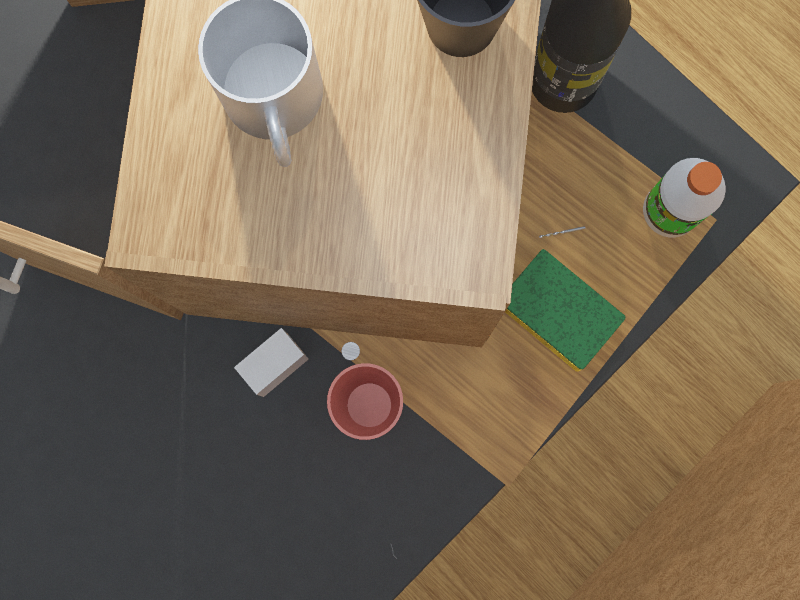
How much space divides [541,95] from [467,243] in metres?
0.371

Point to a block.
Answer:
(271,363)

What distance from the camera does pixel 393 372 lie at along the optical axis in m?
1.154

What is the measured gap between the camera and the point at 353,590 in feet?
3.687

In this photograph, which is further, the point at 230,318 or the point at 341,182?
the point at 230,318

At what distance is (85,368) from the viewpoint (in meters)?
1.160

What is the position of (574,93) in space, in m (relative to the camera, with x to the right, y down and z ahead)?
(0.181, -0.214, 1.124)

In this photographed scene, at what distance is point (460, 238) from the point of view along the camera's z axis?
2.816 feet

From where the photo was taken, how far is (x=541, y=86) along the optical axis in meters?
1.148

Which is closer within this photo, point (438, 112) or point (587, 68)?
point (438, 112)

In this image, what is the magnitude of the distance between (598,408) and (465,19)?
109.2 cm

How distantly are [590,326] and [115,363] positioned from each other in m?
0.505

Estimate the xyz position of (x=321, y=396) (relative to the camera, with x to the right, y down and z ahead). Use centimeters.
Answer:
(-8.3, 10.2, 115.2)

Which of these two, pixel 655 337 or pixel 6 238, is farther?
pixel 655 337

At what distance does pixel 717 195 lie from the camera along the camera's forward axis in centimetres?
105.8

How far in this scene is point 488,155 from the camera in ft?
2.845

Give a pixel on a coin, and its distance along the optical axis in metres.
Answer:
(350, 351), 1.155 metres

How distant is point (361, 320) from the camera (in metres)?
1.032

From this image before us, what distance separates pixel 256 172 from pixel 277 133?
0.278 ft
